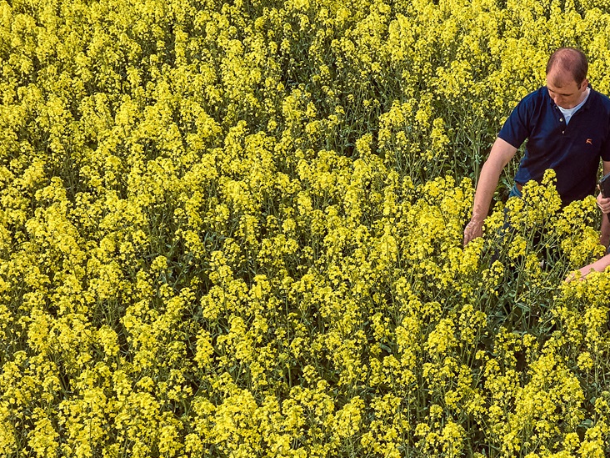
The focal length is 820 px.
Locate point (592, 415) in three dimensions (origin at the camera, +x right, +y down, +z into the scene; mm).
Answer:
(2019, 1314, 5477)

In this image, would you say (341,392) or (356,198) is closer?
(341,392)

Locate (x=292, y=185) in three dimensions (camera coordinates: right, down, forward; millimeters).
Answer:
(-88, -389, 7588)

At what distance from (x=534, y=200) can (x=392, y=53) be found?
4243 mm

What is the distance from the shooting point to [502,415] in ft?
16.8

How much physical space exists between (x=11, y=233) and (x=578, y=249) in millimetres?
4943

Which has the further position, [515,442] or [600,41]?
[600,41]

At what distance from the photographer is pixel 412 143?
8265 mm

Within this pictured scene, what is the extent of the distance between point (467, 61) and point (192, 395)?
18.0 feet

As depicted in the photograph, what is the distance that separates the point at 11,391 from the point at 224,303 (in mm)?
1492

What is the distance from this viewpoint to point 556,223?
6.18m

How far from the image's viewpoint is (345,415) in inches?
192

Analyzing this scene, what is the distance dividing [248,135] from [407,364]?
4263 mm

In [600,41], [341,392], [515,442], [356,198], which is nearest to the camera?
[515,442]

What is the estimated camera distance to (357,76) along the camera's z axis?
402 inches

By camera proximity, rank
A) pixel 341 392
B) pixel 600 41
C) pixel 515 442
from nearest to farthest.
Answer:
1. pixel 515 442
2. pixel 341 392
3. pixel 600 41

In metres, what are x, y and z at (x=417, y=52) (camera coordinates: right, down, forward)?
(1.39, -2.15, 9.97)

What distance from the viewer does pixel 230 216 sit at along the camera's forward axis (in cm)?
774

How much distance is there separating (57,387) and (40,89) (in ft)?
18.8

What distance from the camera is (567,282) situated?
5.63 metres

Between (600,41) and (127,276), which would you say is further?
(600,41)

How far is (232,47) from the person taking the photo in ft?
34.4

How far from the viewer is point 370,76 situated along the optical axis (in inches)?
406
